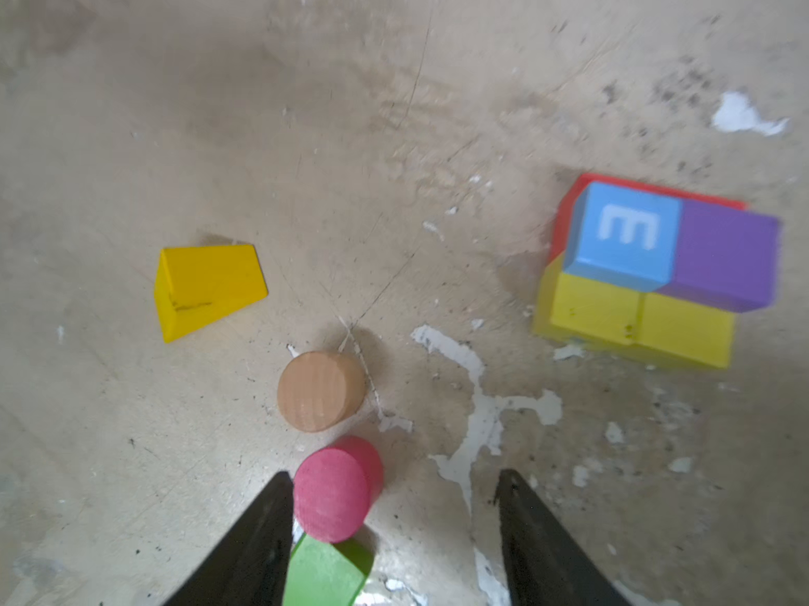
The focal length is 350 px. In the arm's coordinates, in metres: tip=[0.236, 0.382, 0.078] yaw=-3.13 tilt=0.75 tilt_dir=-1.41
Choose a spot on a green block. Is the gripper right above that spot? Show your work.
Green block: pixel (325, 574)
Going straight down, the gripper lands at: (410, 455)
Gap right in the picture: about -0.032 m
Gap up in the picture: about -0.040 m
Picture right, in the arm's axes = (cos(yaw), sin(yaw)) = (cos(-3.13), sin(-3.13)) = (-1.000, -0.012)
Picture up, in the arm's axes = (-sin(yaw), cos(yaw)) = (0.012, -1.000)
Move = gap right * picture right + gap up * picture up = -0.032 * (-1.000, -0.012) + (-0.040) * (0.012, -1.000) = (0.032, 0.040) m
New position = tip + move = (0.236, 0.382) + (0.032, 0.040) = (0.268, 0.422) m
Distance to move = sqrt(0.032^2 + 0.040^2) = 0.051 m
Lined up (within 0.02 m)? 0.051 >= 0.02, so no
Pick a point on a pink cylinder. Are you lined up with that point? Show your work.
Pink cylinder: pixel (336, 492)
Going straight down, the gripper lands at: (410, 455)
Gap right in the picture: about -0.024 m
Gap up in the picture: about -0.009 m
Picture right, in the arm's axes = (cos(yaw), sin(yaw)) = (cos(-3.13), sin(-3.13)) = (-1.000, -0.012)
Picture up, in the arm's axes = (-sin(yaw), cos(yaw)) = (0.012, -1.000)
Move = gap right * picture right + gap up * picture up = -0.024 * (-1.000, -0.012) + (-0.009) * (0.012, -1.000) = (0.024, 0.009) m
New position = tip + move = (0.236, 0.382) + (0.024, 0.009) = (0.260, 0.391) m
Distance to move = sqrt(0.024^2 + 0.009^2) = 0.026 m
Lined up (within 0.02 m)? 0.026 >= 0.02, so no
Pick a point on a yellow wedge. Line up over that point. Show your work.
Yellow wedge: pixel (207, 291)
Going straight down, the gripper lands at: (410, 455)
Gap right in the picture: about -0.089 m
Gap up in the picture: about 0.067 m
Picture right, in the arm's axes = (cos(yaw), sin(yaw)) = (cos(-3.13), sin(-3.13)) = (-1.000, -0.012)
Picture up, in the arm's axes = (-sin(yaw), cos(yaw)) = (0.012, -1.000)
Move = gap right * picture right + gap up * picture up = -0.089 * (-1.000, -0.012) + 0.067 * (0.012, -1.000) = (0.090, -0.066) m
New position = tip + move = (0.236, 0.382) + (0.090, -0.066) = (0.326, 0.316) m
Distance to move = sqrt(0.090^2 + (-0.066)^2) = 0.112 m
Lined up already (within 0.02 m)? 0.112 >= 0.02, so no
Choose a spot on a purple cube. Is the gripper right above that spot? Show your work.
Purple cube: pixel (725, 259)
Going straight down, the gripper lands at: (410, 455)
Gap right in the picture: about 0.109 m
Gap up in the picture: about 0.064 m
Picture right, in the arm's axes = (cos(yaw), sin(yaw)) = (cos(-3.13), sin(-3.13)) = (-1.000, -0.012)
Picture up, in the arm's axes = (-sin(yaw), cos(yaw)) = (0.012, -1.000)
Move = gap right * picture right + gap up * picture up = 0.109 * (-1.000, -0.012) + 0.064 * (0.012, -1.000) = (-0.108, -0.065) m
New position = tip + move = (0.236, 0.382) + (-0.108, -0.065) = (0.128, 0.317) m
Distance to move = sqrt((-0.108)^2 + (-0.065)^2) = 0.126 m
Lined up (within 0.02 m)? 0.126 >= 0.02, so no
